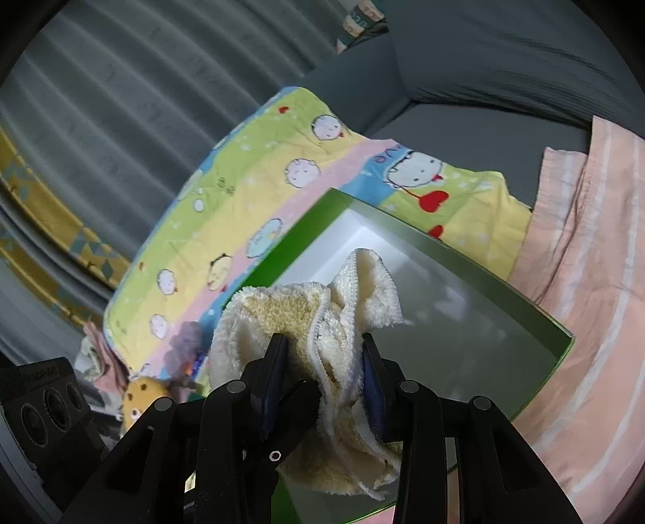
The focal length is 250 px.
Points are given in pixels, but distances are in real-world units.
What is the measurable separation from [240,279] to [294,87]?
1.651 feet

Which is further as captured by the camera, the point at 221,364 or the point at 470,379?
the point at 470,379

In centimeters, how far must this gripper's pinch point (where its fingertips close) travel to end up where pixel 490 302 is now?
10.9

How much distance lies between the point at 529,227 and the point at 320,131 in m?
0.48

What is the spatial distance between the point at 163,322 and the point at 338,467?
690mm

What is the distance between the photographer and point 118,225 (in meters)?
0.80

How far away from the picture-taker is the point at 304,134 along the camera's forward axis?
0.51 m

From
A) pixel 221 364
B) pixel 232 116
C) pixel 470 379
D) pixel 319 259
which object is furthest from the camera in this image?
pixel 232 116

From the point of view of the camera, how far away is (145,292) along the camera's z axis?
587mm

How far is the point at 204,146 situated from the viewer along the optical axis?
0.81 metres

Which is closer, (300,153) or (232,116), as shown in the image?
(300,153)

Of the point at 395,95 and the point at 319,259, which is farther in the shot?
the point at 395,95

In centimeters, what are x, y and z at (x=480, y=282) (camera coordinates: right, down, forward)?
(9.5, 0.4, 12.6)

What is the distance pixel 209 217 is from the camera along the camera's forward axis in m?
0.56

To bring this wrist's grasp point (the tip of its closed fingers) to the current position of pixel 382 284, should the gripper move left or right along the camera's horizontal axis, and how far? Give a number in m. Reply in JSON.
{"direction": "right", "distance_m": 0.030}

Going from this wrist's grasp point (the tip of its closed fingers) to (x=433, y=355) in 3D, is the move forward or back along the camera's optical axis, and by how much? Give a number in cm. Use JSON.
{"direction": "forward", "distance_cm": 4.4}

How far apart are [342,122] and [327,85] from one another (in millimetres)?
116

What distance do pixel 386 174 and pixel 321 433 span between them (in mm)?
378

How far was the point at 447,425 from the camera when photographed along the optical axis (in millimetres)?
63

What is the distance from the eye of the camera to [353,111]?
0.51 meters

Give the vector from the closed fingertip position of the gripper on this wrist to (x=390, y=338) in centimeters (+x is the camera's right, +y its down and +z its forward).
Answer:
(6.0, 1.8, 7.8)

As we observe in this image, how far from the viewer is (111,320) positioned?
24.02 inches

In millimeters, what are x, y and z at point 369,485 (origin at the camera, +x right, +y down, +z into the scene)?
(23, 96, 82)

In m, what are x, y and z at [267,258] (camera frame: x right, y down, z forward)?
(-0.062, -0.021, 0.287)

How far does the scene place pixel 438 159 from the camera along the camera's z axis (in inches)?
12.17

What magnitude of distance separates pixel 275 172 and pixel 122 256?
90.4 cm

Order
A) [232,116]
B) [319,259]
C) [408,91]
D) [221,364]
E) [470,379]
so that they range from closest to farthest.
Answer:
[221,364] → [470,379] → [319,259] → [408,91] → [232,116]
